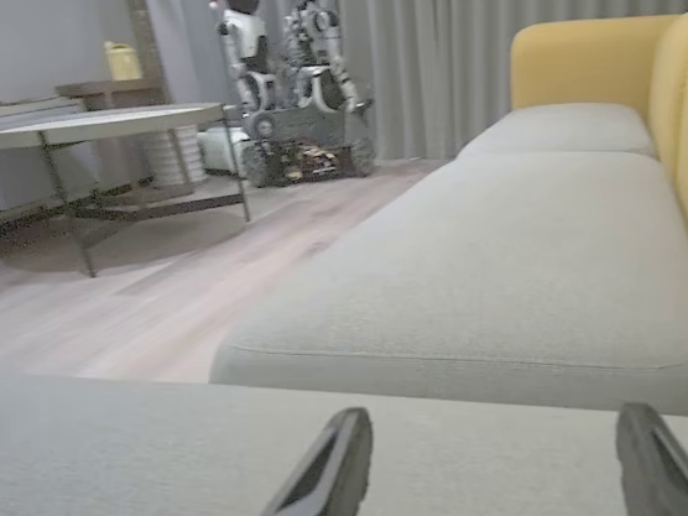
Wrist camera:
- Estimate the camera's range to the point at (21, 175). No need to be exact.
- Around 107 in.
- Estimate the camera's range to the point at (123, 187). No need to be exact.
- Around 138 in.
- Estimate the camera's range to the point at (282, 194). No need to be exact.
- Around 126 in.
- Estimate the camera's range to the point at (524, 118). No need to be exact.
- Around 91 in.
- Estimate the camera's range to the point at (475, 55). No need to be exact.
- Around 142 in.
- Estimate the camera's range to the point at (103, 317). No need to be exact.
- Around 72 in.
